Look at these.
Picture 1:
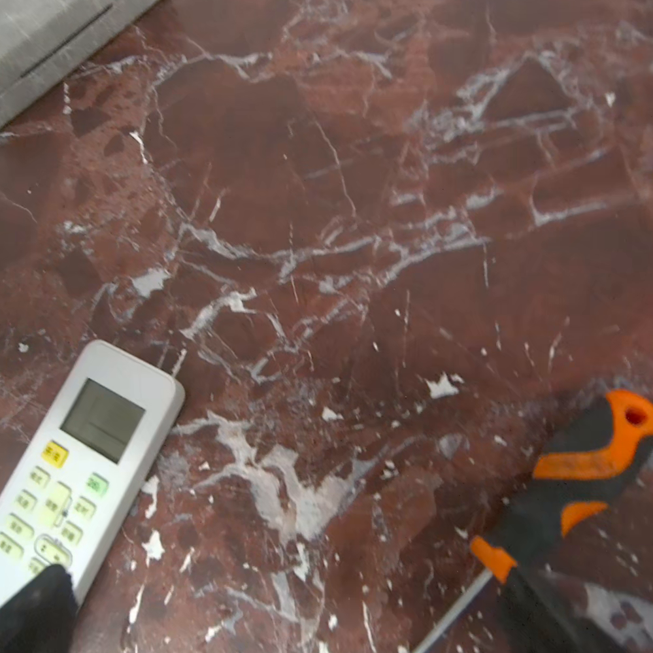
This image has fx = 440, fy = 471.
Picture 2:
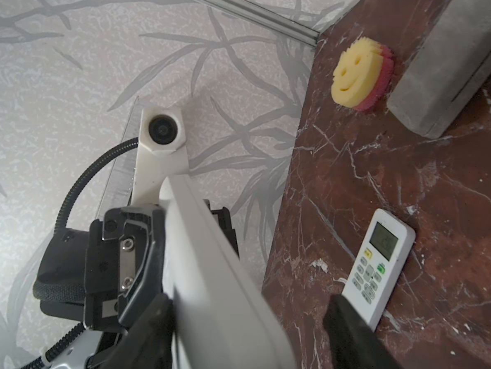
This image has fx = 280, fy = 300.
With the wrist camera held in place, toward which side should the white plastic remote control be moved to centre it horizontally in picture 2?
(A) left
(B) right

A

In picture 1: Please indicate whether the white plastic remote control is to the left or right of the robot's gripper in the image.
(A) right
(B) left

B

